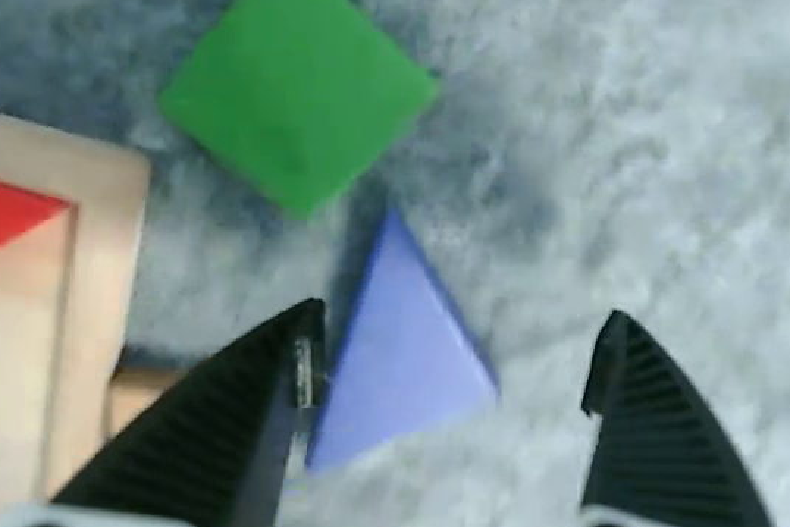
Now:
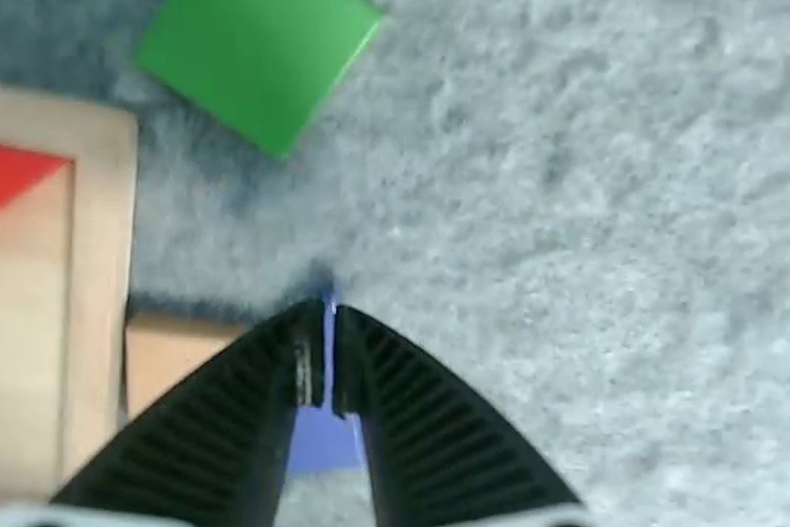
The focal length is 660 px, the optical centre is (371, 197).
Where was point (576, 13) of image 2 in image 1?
[641, 99]
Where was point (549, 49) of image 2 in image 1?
[607, 132]
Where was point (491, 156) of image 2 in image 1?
[529, 235]
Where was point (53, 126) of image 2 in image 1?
[60, 167]
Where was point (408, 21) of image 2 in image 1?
[461, 88]
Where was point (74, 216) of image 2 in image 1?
[73, 264]
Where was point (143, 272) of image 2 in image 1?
[142, 323]
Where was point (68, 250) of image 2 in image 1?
[62, 296]
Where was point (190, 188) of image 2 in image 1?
[202, 242]
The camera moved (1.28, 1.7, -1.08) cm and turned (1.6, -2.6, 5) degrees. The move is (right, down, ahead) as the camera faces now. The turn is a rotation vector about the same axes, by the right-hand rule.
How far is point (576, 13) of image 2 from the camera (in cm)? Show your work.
Same point in image 1: (641, 99)
Lens distortion: small
Corrected for the turn = (641, 99) rotated by (-1.6, 2.6, -5) degrees = (666, 91)
Parallax in x = 666 − 576 = 90 px
Pixels from centre = 666 − 371 = 295 px
Depth = (focal length × move right − pixels from centre × move ahead) ÷ parallax = (660 × 1.28 − 295 × (-1.08)) ÷ 90 = (844.8 − (-318.6)) ÷ 90 = 1163.4 ÷ 90 = 12.9 cm
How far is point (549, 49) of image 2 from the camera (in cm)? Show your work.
Same point in image 1: (607, 132)
Lens distortion: small
Corrected for the turn = (607, 132) rotated by (-1.6, 2.6, -5) degrees = (635, 128)
Parallax in x = 635 − 549 = 86 px
Pixels from centre = 635 − 371 = 264 px
Depth = (focal length × move right − pixels from centre × move ahead) ÷ parallax = (660 × 1.28 − 264 × (-1.08)) ÷ 86 = (844.8 − (-285.12)) ÷ 86 = 1129.92 ÷ 86 = 13.1 cm
